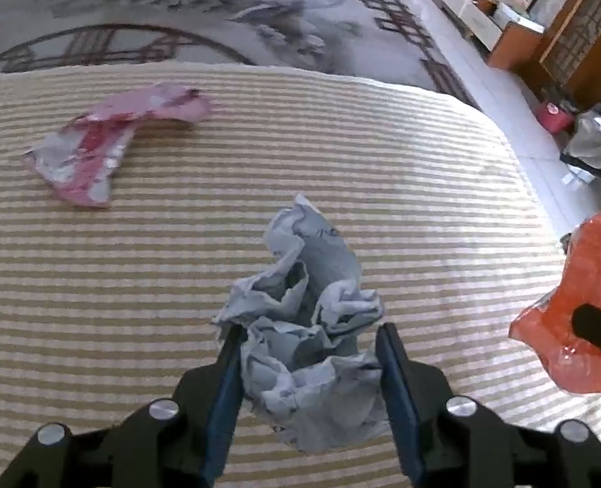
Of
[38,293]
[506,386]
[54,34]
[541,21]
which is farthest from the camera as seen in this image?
[541,21]

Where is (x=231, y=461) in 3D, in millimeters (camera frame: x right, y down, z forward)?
(-38, 118, 187)

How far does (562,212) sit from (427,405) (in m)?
1.946

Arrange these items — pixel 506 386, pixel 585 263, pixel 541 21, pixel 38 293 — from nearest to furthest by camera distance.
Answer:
pixel 585 263 → pixel 38 293 → pixel 506 386 → pixel 541 21

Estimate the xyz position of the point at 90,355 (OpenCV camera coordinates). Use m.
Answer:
(-0.123, 0.066, 0.199)

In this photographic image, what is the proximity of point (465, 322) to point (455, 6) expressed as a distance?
2.989 meters

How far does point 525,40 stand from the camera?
2.011 metres

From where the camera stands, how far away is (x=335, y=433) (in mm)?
110

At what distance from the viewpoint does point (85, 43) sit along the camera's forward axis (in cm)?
34.8

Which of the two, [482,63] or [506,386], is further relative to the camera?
[482,63]

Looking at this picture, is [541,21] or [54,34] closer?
[54,34]

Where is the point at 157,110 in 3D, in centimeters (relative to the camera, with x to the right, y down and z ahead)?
(-10.4, -9.6, 25.8)

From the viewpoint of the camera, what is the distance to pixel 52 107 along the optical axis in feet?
0.941

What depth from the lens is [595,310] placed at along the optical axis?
0.162m

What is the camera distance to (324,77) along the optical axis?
374mm

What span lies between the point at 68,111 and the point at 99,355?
0.719ft

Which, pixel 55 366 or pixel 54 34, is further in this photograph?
pixel 54 34

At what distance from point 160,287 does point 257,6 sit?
404 millimetres

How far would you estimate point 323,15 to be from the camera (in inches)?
18.28

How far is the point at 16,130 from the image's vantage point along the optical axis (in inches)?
10.45

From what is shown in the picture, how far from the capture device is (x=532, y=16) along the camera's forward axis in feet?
6.751

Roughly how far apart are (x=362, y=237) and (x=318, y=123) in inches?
4.72

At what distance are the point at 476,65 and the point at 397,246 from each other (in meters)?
2.427
